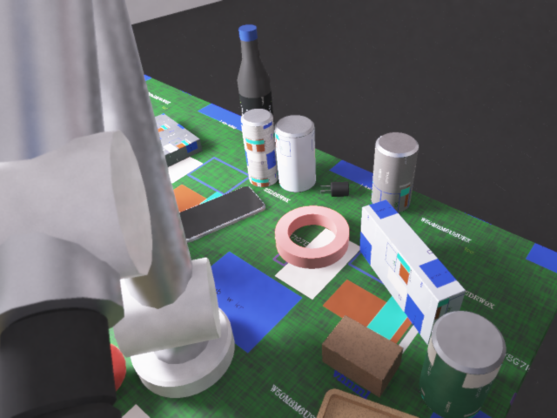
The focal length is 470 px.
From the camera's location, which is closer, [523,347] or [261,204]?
[523,347]

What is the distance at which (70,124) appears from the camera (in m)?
0.280

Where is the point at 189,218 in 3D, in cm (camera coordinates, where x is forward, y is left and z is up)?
(78.8, 14.6, -1.5)

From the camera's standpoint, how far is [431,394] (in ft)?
1.653

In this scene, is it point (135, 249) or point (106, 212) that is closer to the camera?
point (106, 212)

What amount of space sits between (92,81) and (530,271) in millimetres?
624

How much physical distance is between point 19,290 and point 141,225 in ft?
0.289

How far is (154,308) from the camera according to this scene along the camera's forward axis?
0.495 m

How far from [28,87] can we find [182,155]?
653mm

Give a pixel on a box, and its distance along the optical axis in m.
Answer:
(408,267), 0.572 m

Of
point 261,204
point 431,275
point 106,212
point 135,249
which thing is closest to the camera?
point 106,212

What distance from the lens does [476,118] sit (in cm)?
251.1

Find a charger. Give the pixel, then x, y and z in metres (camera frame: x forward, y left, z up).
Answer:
[337, 189], at (0.797, -0.101, 0.034)

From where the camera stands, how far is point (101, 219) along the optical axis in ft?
0.850

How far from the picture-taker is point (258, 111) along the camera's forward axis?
786mm

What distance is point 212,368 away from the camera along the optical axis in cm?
55.2

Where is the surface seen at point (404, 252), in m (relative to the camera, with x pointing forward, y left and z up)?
(0.585, -0.160, -0.055)

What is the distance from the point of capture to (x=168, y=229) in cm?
46.2

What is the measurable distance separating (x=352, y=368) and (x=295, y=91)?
8.188ft
